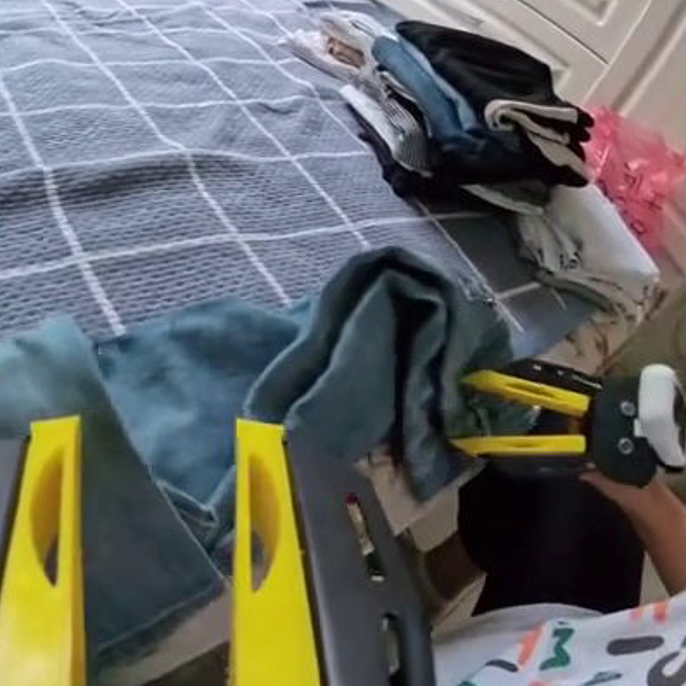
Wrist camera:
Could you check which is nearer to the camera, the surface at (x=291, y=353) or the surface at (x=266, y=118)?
Looks like the surface at (x=291, y=353).
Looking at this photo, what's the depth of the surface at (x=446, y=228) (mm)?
It's 836 millimetres away.
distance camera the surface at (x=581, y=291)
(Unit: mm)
Approximately 976 millimetres.
